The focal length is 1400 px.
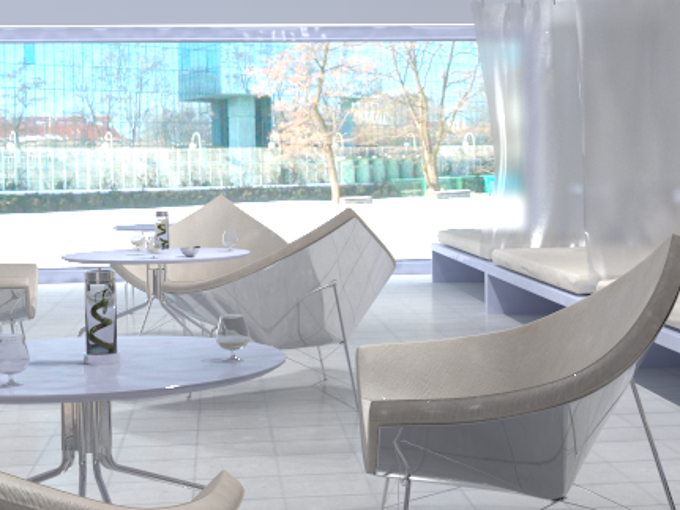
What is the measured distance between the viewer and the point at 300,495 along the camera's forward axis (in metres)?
3.95

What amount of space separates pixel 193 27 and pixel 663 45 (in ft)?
18.4

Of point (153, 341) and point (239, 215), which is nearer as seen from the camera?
point (153, 341)

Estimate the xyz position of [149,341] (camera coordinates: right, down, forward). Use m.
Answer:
(-0.43, 0.19, 3.16)

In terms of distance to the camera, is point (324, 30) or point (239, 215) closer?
point (239, 215)

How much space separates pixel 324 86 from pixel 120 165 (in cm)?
198

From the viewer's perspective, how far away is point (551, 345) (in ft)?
11.1

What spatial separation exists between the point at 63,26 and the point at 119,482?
7.29m

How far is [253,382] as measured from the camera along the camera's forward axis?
234 inches

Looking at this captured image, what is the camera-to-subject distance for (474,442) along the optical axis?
2736 millimetres

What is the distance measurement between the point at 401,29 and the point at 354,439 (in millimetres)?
6917

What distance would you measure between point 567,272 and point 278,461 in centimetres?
251

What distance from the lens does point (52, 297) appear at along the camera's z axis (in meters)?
9.90

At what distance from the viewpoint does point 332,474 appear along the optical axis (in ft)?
13.8

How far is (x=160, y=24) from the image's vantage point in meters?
10.9

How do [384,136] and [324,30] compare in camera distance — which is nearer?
[324,30]

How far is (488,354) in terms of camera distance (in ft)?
11.4

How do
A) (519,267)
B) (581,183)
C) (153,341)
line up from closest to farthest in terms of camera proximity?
(153,341) < (519,267) < (581,183)

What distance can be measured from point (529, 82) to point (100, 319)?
585cm

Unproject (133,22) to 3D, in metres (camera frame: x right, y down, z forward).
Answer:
(-1.60, -1.80, 10.84)

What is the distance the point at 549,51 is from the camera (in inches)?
325

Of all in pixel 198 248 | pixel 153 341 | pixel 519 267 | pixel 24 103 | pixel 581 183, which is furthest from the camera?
pixel 24 103

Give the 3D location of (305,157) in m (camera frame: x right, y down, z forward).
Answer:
(-0.32, -0.90, 12.80)
